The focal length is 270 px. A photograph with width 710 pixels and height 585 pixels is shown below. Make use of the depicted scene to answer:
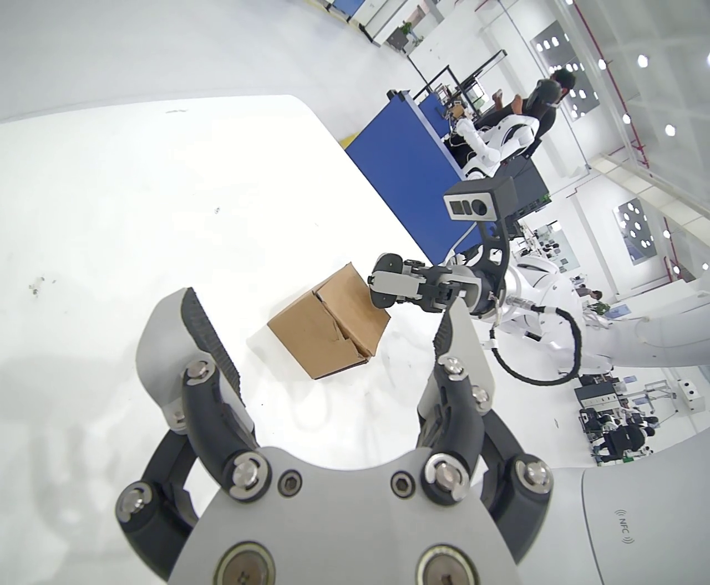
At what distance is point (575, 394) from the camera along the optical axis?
4988mm

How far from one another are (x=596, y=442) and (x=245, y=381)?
6880 millimetres

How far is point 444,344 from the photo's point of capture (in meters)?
0.10

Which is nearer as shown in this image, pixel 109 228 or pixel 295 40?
pixel 109 228

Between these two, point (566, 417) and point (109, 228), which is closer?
point (109, 228)

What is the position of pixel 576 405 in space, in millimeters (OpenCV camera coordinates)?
(4451, 2045, 4851)

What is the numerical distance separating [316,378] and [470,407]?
0.23 meters

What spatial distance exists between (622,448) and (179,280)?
702.7cm

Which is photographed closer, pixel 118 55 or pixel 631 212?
pixel 118 55

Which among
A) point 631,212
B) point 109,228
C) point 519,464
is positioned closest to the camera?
point 519,464

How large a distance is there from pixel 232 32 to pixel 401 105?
2022mm

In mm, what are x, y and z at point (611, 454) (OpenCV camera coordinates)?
(4800, 2806, 4343)

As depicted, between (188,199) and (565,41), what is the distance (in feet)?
25.51

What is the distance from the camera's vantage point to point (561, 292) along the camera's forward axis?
0.34 m

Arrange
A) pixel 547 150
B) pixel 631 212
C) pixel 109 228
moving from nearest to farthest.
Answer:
pixel 109 228 < pixel 631 212 < pixel 547 150

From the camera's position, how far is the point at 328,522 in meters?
0.05

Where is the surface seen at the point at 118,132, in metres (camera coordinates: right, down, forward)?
(-0.227, -0.167, 0.247)

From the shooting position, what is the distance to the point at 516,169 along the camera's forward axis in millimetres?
4363

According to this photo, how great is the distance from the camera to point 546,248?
555.3 centimetres

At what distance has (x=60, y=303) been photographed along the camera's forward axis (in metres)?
0.17

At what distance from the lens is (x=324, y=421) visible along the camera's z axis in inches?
11.11

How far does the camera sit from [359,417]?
12.55 inches

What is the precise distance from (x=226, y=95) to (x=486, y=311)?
77.13 inches
